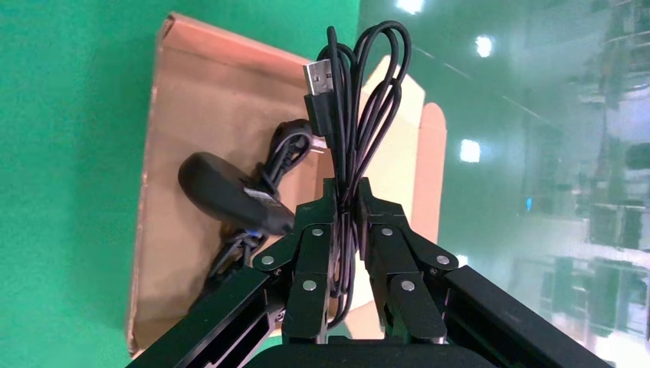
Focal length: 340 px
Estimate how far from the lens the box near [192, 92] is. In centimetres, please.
26.9
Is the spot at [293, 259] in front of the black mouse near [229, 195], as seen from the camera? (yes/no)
yes
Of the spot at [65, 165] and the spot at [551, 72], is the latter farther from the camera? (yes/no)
yes
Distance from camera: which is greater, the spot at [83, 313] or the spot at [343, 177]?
spot at [83, 313]
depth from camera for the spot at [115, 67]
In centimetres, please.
23.9
